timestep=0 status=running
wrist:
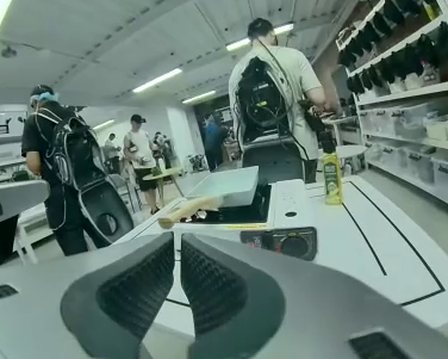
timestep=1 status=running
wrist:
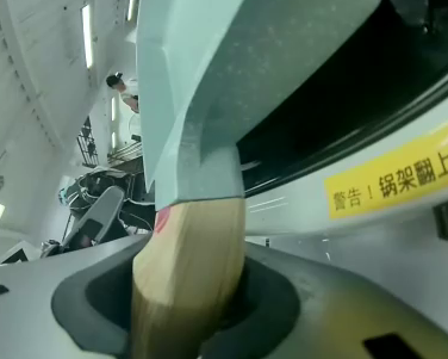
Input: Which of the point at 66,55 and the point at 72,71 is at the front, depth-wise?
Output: The point at 66,55
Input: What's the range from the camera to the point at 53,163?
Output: 2.76 metres
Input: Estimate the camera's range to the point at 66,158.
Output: 2.94 metres
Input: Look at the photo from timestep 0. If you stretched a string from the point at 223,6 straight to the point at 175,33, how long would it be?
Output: 0.95 metres
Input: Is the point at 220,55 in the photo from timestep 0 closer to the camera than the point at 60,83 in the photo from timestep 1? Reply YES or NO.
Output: NO
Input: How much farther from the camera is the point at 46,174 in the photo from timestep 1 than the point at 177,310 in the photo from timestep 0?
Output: 2.35 metres
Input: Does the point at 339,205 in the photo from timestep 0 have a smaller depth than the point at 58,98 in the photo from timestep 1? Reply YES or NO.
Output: YES
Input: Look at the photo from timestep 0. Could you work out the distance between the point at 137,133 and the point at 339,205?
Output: 2.85 metres
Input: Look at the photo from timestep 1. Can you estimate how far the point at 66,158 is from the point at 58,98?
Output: 1.34 metres
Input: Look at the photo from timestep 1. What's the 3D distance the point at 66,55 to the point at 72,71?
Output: 0.45 metres
